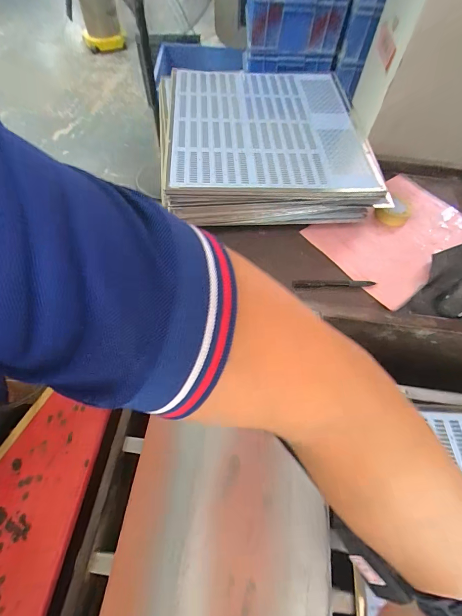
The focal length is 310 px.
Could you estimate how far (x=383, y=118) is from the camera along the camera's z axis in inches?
41.64

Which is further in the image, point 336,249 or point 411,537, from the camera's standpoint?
point 336,249

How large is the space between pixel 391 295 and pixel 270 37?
50.86 inches

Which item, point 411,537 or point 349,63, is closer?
point 411,537

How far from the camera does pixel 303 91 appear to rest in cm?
67.7

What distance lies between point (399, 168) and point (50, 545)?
0.857 m

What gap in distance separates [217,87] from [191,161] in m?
0.216

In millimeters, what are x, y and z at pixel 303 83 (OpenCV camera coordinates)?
(162, -501, 687)

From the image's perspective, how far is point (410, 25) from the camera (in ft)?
2.707

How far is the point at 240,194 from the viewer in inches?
19.34

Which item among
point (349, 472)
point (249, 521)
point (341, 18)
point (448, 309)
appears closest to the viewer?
point (349, 472)

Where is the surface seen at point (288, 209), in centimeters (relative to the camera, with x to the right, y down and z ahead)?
(10.0, -16.9, 53.1)

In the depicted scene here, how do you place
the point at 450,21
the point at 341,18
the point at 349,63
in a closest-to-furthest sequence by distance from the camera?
1. the point at 450,21
2. the point at 341,18
3. the point at 349,63

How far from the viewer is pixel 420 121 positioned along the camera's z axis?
3.575 ft

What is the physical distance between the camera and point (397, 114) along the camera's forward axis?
3.463 ft

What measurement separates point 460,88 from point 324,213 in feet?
3.007

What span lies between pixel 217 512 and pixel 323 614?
11.4 cm

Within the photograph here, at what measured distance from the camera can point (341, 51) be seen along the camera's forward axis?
1.266 metres

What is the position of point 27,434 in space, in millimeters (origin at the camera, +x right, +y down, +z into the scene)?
(-239, 148, 361)

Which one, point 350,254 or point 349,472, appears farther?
point 350,254

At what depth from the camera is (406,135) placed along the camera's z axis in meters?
1.135

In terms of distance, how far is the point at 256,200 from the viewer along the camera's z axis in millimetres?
506

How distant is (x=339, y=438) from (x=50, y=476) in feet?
1.142
